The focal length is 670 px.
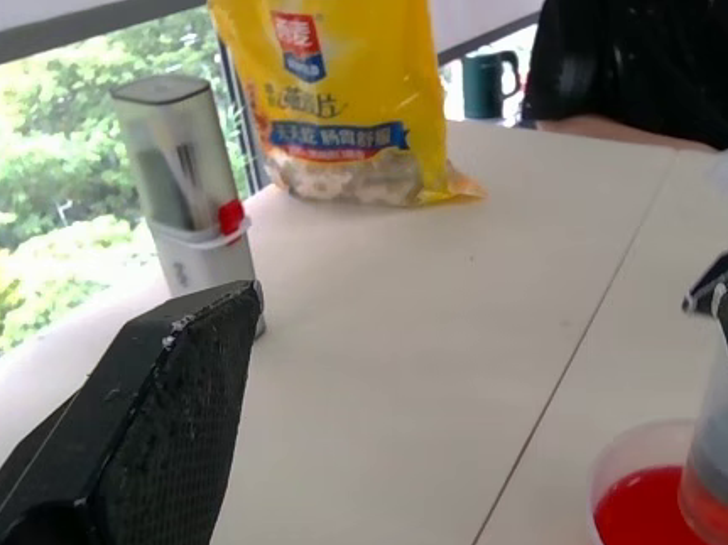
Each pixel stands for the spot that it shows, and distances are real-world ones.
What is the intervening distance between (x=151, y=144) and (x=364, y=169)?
227 millimetres

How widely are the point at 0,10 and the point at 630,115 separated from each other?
764mm

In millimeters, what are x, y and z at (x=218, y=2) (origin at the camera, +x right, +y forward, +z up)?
(-123, 572, 231)

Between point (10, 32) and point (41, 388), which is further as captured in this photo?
point (10, 32)

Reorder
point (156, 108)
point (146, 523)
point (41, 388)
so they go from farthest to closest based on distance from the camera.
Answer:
point (41, 388) → point (156, 108) → point (146, 523)

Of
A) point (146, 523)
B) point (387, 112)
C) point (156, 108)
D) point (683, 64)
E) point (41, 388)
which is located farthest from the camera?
point (683, 64)

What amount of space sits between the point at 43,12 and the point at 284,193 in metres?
0.262

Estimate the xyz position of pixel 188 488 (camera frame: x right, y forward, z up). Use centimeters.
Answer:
(-1.9, 7.5, -2.4)

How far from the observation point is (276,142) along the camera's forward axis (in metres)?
0.599

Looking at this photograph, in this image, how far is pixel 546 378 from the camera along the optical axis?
0.414m

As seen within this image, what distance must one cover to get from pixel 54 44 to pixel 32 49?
0.070ft

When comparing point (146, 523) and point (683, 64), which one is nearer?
point (146, 523)

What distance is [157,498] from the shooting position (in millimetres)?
68

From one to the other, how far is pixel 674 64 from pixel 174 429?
94.6 centimetres

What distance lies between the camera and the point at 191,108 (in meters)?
0.389

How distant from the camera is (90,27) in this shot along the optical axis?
2.020 ft

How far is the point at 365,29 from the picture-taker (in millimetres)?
517

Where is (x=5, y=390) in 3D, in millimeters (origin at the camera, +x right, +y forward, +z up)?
(-235, 458, -78)

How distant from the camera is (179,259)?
1.407 ft

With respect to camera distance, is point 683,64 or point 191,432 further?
point 683,64

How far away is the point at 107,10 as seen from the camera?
24.92 inches

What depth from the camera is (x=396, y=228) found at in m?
0.591
